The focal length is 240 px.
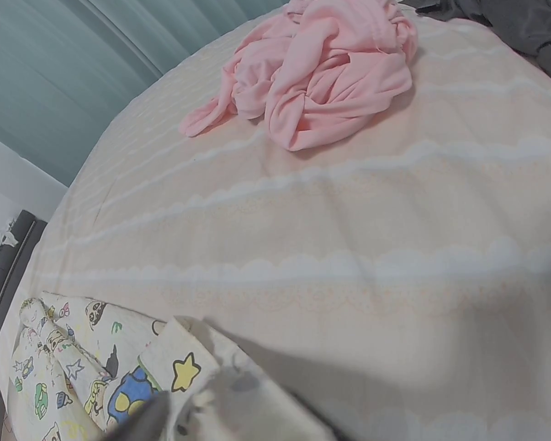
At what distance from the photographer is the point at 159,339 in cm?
12.6

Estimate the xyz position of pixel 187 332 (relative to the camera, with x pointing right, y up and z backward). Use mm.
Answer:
(-52, -67, -124)

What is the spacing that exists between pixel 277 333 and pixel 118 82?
1716 millimetres

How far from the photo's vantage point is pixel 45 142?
4.549 ft

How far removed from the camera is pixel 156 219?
24.9 centimetres

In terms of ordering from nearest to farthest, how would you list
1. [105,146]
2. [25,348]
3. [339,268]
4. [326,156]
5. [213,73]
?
[339,268]
[326,156]
[25,348]
[213,73]
[105,146]

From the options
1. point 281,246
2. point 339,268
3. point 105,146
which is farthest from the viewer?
point 105,146

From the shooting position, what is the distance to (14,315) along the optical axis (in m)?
0.401

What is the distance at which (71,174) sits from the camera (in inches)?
67.01

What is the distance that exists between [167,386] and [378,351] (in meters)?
0.114

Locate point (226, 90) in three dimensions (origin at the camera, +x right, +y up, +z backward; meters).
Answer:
(-0.056, 0.171, -0.293)

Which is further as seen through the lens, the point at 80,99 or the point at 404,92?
the point at 80,99

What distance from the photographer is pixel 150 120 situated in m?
0.580

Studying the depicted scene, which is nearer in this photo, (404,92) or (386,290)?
(386,290)

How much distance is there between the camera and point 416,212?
0.133 meters

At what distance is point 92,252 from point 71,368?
0.202 metres

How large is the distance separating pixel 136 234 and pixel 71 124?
1882 mm

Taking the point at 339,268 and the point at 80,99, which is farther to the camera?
the point at 80,99

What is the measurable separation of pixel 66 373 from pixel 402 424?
27.8cm

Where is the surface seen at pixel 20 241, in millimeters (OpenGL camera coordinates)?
(-2178, -56, -1300)

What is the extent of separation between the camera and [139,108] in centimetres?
84.7

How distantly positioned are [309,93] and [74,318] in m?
0.359

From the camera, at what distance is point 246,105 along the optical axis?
243 mm
